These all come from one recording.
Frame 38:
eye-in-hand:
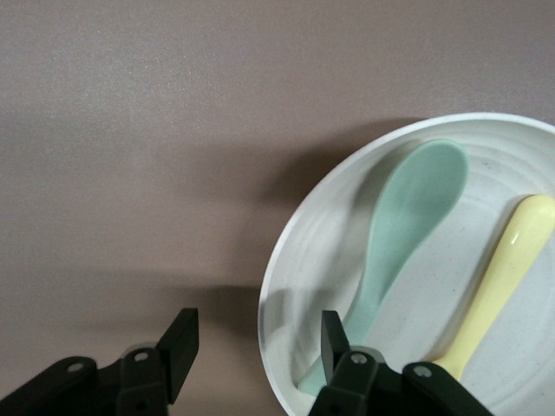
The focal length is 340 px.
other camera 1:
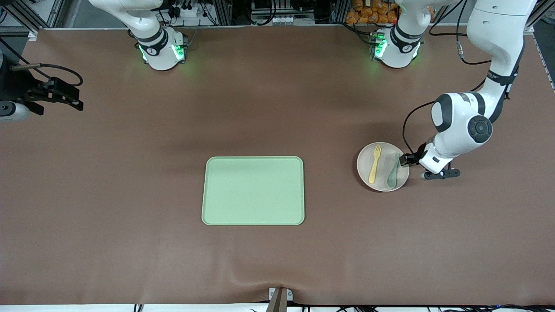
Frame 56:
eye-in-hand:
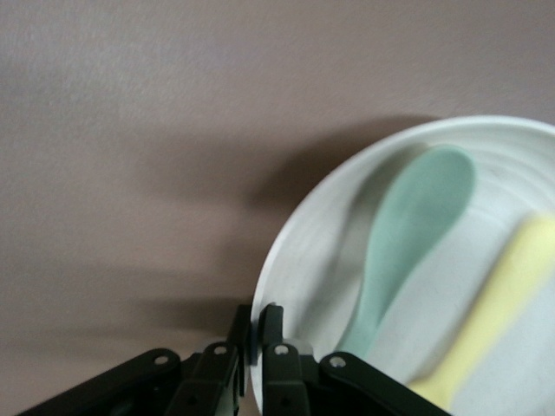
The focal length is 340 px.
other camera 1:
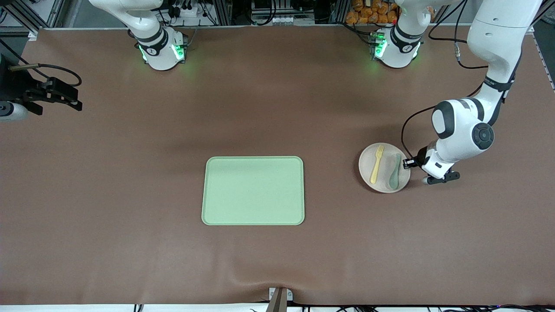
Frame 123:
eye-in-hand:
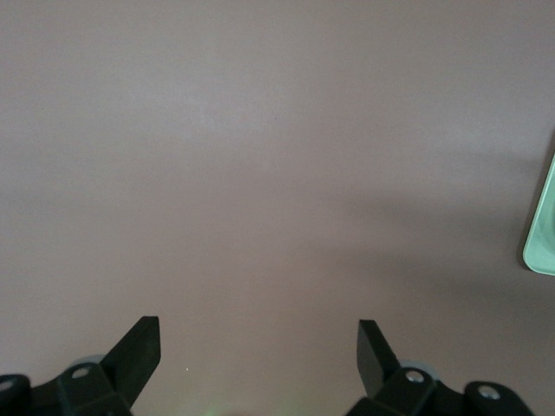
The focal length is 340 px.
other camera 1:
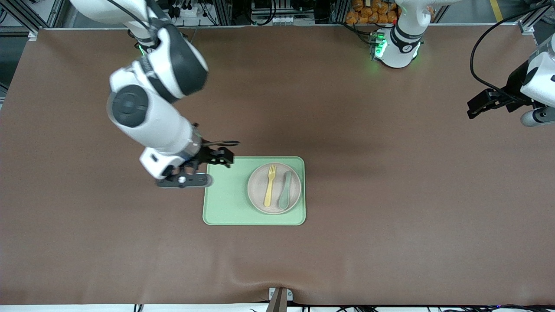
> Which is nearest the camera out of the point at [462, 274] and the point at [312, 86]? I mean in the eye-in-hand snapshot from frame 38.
In the comparison between the point at [462, 274] and the point at [312, 86], the closer to the camera is the point at [312, 86].
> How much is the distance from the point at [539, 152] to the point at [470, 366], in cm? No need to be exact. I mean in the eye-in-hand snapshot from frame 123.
The 3D distance between the point at [539, 152] and the point at [470, 366] comes to 40 centimetres.
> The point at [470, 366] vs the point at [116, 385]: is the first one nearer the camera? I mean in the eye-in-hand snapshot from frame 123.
No
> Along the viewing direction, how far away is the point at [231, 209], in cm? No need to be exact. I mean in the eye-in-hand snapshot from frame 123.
Seen from the camera, the point at [231, 209] lies at a depth of 60 centimetres.
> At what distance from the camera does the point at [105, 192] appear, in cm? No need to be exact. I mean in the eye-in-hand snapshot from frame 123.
The estimated depth of the point at [105, 192] from the camera is 61 centimetres.
